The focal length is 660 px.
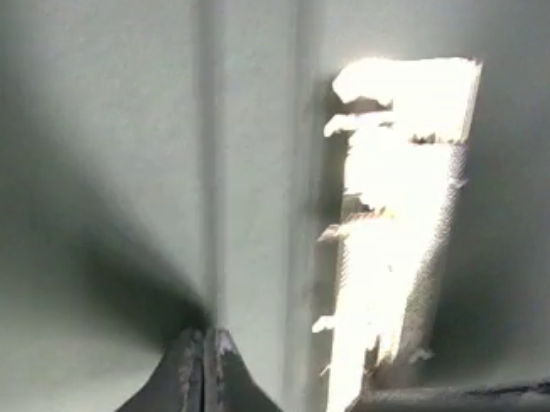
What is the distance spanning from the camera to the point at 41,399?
0.137 m

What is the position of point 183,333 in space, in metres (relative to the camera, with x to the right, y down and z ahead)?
(-0.020, 0.027, 0.137)

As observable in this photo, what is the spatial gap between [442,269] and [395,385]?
0.035 m

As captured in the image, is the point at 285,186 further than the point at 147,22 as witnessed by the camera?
Yes

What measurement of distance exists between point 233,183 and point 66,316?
0.145 feet

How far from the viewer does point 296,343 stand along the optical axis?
0.161 meters

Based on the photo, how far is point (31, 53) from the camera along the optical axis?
10.9 centimetres

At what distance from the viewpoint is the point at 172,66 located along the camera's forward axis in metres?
0.121

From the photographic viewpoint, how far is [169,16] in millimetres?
117

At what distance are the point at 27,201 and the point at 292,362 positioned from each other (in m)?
0.078

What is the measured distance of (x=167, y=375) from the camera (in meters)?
0.108

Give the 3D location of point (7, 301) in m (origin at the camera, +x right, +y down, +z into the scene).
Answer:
(-0.053, 0.019, 0.124)

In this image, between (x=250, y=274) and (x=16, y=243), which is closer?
(x=16, y=243)

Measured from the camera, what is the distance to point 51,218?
12.2cm

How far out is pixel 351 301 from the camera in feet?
0.533

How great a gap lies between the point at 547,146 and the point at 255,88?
3.06 inches

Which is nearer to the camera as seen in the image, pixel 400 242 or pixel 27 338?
pixel 27 338

